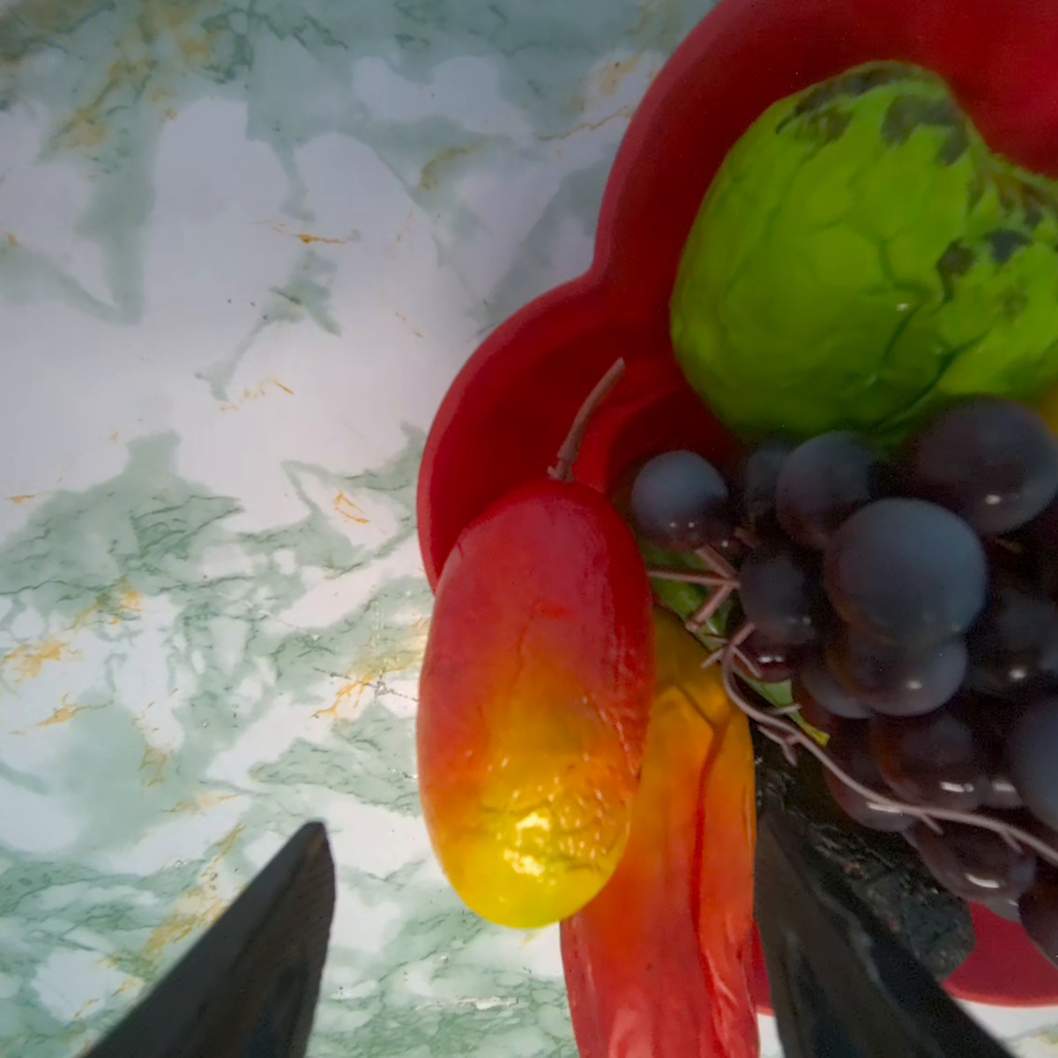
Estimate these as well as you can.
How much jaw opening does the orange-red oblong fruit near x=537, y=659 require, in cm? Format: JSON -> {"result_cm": 4.1}
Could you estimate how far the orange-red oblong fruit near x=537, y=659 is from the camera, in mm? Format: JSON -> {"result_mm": 98}
